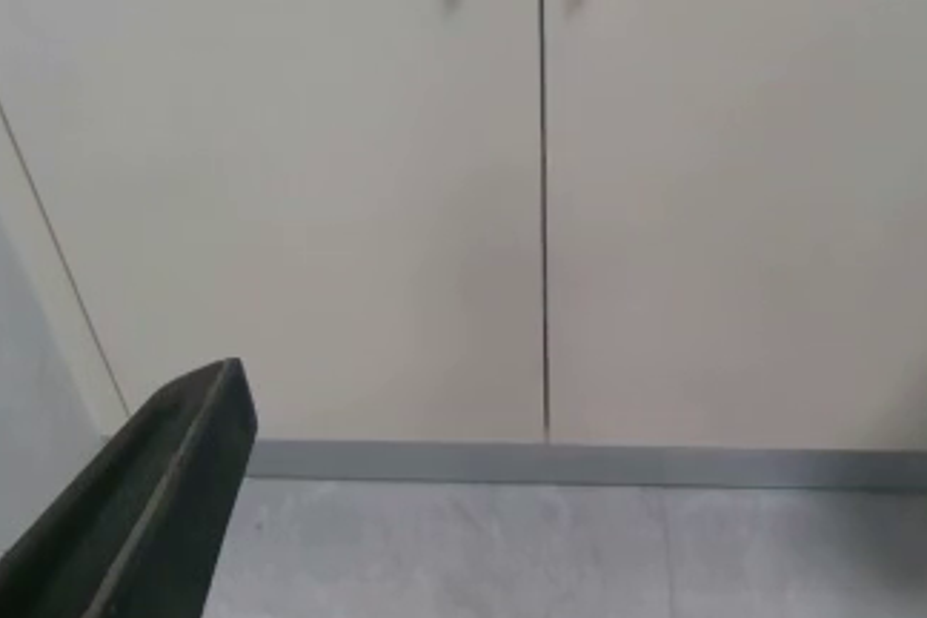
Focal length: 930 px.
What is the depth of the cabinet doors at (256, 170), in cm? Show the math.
Actual span ≈ 36.6 cm
Edge pixels: (21, 170), (542, 170)
Span in the image = 542 - 21 = 521 px
Distance from the camera = focal length × actual span / span in the image = 930 × 36.6 / 521 = 65.3 cm
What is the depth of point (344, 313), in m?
0.725
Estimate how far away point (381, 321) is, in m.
0.731
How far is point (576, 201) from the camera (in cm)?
65.3
